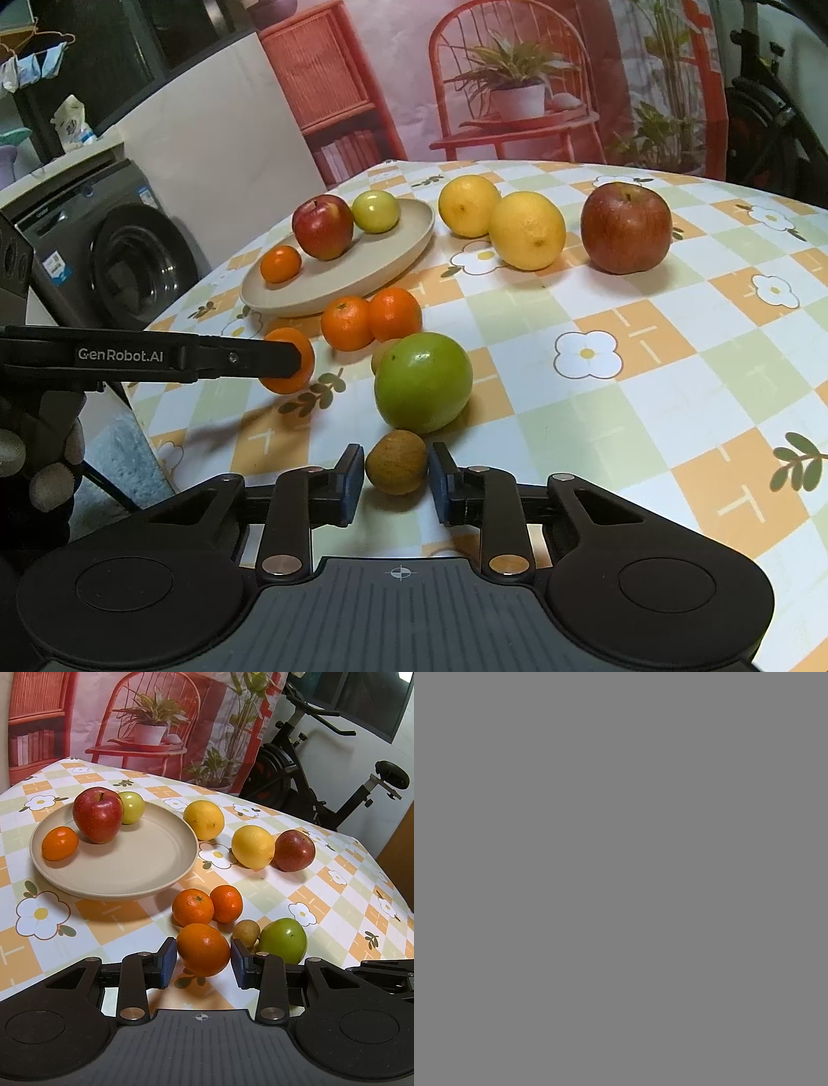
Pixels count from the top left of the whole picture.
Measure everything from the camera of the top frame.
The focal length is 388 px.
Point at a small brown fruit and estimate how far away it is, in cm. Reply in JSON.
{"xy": [396, 469], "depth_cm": 13.2}
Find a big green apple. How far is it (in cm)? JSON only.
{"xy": [423, 383], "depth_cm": 16.6}
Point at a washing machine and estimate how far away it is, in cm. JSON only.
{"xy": [130, 259], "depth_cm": 105.5}
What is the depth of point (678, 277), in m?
0.21
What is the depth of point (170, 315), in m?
0.45
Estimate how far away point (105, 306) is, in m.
0.81
